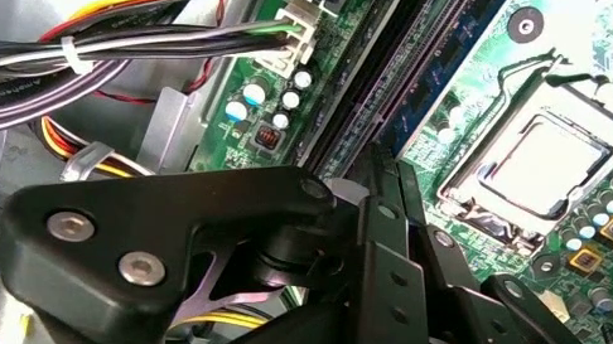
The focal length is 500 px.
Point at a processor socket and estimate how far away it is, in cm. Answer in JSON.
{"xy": [555, 140], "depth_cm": 18.4}
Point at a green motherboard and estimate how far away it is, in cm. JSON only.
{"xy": [601, 39], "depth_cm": 16.8}
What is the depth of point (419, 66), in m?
0.175
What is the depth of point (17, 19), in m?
0.194
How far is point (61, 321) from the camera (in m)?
0.072
